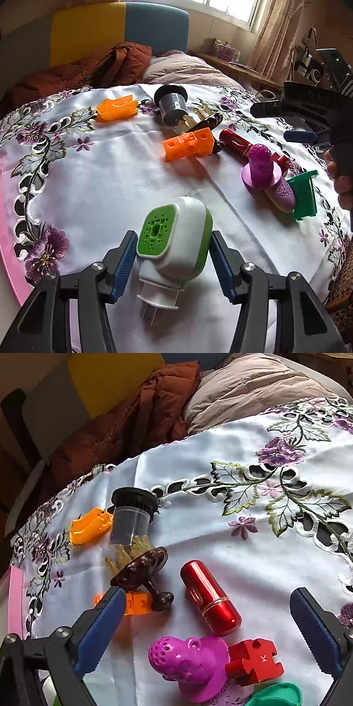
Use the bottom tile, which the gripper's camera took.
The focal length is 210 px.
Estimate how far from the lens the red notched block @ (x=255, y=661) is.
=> ~0.112 m
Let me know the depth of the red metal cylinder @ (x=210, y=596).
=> ~0.159 m
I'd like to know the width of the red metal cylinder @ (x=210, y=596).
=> ~0.025 m
